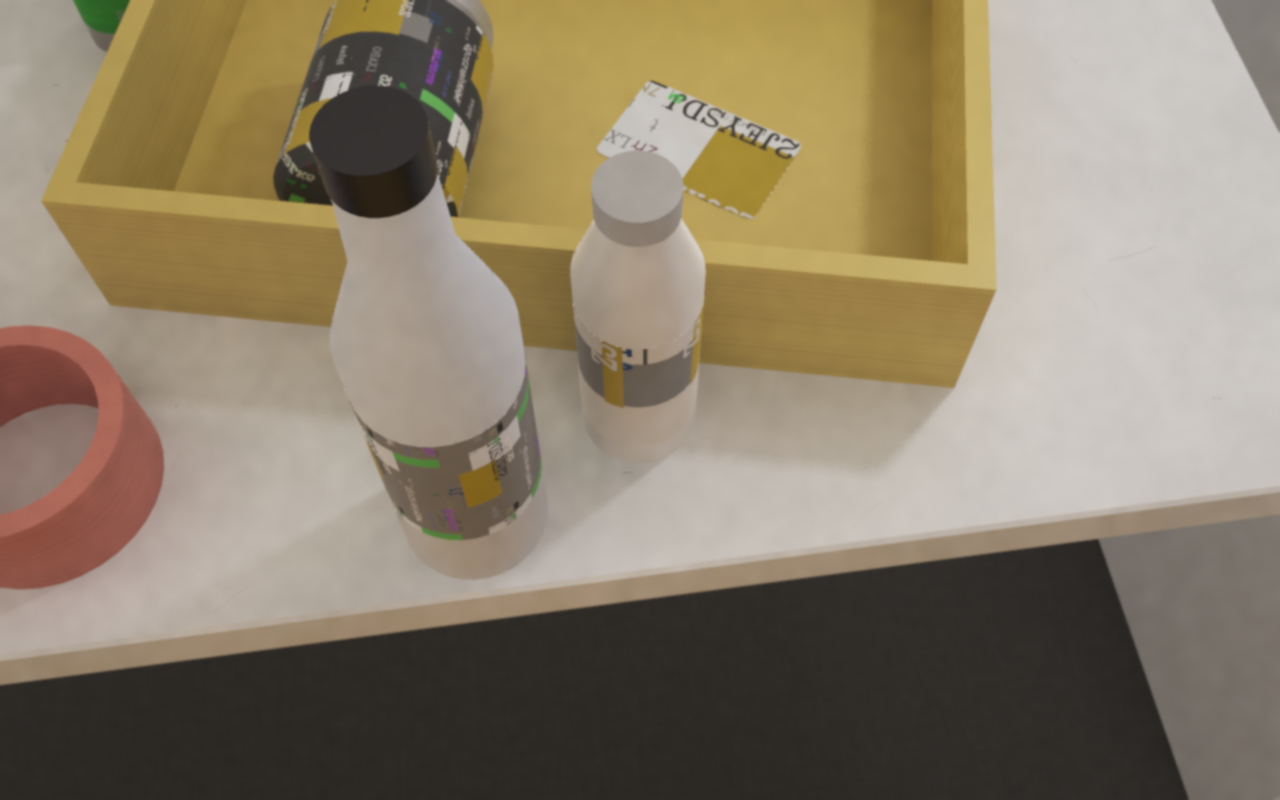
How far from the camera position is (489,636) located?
147.0cm

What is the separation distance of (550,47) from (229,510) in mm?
287

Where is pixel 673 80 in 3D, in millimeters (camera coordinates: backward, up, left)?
(-631, 161, -17)

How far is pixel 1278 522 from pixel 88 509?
3.378 ft

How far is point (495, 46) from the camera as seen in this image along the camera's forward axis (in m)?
0.643

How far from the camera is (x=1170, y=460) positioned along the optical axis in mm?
528

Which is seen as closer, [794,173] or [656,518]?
[656,518]

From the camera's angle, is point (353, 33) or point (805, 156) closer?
point (353, 33)

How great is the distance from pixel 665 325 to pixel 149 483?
229mm

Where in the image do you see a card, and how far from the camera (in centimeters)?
(704, 147), 60.9 centimeters

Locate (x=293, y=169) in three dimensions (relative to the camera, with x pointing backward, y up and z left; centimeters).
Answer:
(-52.1, 9.6, 14.4)

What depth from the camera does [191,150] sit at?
610 millimetres

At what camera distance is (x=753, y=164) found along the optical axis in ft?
1.979

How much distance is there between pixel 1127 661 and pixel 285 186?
1.232m

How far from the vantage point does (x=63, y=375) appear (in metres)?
0.521

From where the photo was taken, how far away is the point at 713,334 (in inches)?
20.90

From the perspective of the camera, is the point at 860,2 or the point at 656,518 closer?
the point at 656,518

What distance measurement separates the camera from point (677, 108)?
2.038ft
